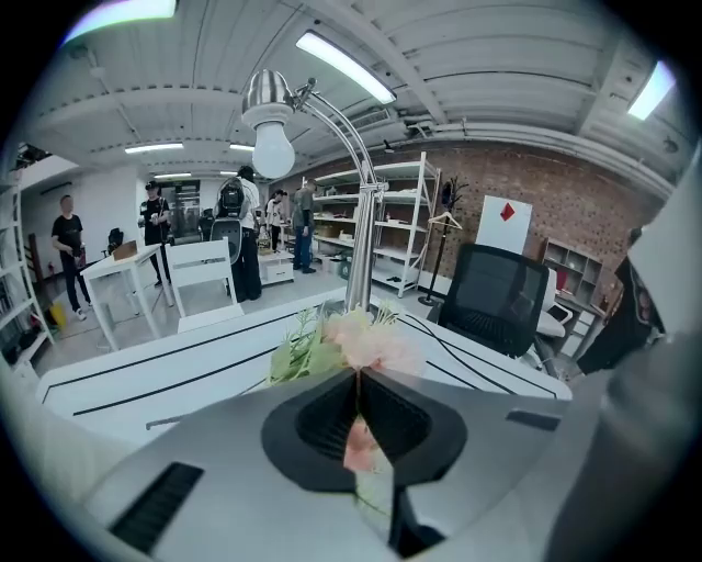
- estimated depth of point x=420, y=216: 250 centimeters.
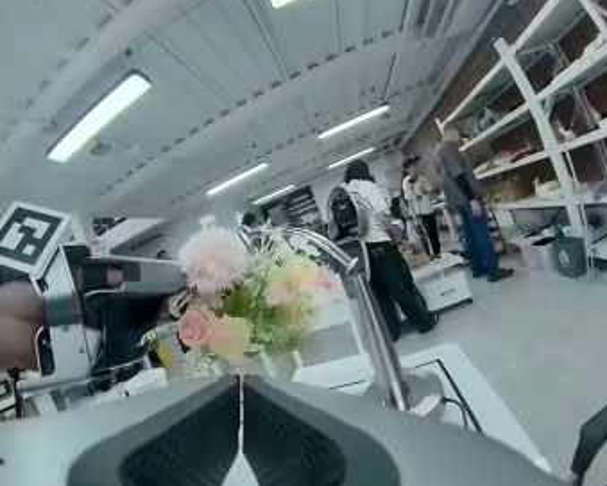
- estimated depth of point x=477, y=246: 273 centimeters.
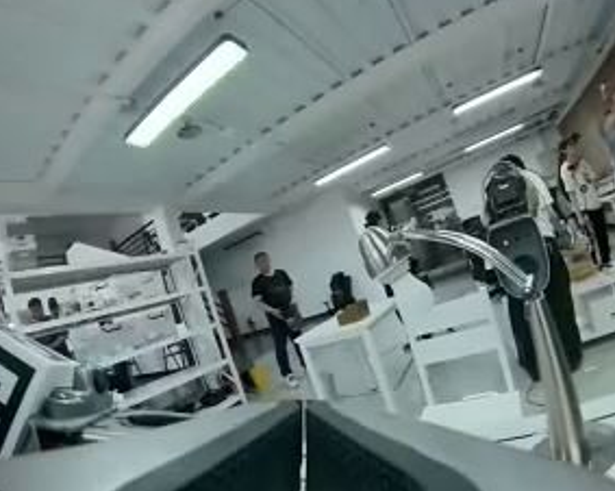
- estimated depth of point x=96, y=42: 165 centimeters.
